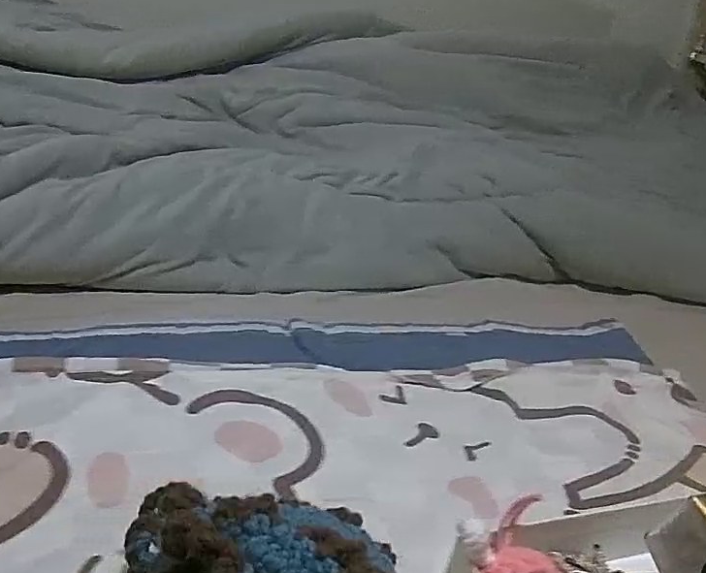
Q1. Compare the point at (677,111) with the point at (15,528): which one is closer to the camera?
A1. the point at (15,528)

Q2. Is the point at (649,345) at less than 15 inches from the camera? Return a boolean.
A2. false

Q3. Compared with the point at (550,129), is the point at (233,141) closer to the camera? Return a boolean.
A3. true

